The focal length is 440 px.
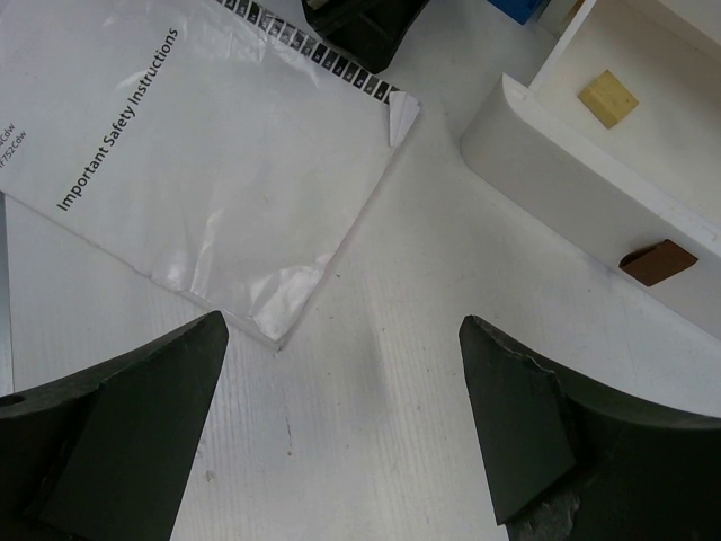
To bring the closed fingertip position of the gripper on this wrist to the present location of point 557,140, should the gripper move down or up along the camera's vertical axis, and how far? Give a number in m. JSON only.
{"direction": "up", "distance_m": 0.087}

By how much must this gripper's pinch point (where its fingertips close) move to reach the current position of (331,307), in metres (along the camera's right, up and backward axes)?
(-0.012, -0.002, -0.130)

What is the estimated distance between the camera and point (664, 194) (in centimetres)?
22.9

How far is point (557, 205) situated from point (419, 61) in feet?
0.458

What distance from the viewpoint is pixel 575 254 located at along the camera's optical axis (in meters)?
0.299

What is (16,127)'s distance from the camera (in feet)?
0.913

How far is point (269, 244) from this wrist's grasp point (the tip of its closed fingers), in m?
0.147

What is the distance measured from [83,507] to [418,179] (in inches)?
10.25

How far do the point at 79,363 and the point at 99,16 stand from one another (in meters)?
0.230

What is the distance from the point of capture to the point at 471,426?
0.276m

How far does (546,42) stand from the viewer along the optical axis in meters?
0.319

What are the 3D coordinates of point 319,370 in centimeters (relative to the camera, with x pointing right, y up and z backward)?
(-2.6, -5.7, -27.3)

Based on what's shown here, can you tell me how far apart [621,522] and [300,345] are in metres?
0.223

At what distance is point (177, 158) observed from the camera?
28.5 centimetres

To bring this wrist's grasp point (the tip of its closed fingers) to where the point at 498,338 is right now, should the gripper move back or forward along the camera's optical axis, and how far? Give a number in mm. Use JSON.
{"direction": "back", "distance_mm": 29}

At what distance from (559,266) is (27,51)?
0.379 meters

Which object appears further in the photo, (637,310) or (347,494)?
(637,310)

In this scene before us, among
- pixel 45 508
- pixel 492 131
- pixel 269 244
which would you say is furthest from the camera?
pixel 269 244

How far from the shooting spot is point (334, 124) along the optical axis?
29.4 centimetres

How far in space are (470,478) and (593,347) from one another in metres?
0.117

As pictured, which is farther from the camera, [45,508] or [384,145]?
[384,145]

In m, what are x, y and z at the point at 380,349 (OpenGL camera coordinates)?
(0.012, -0.046, -0.278)

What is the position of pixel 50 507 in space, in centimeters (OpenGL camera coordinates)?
(-4.8, -3.6, -6.8)

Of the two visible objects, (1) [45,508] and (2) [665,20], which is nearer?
(1) [45,508]

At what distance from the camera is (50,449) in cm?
6.7

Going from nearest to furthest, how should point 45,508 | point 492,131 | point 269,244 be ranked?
1. point 45,508
2. point 492,131
3. point 269,244

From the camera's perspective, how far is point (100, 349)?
264mm
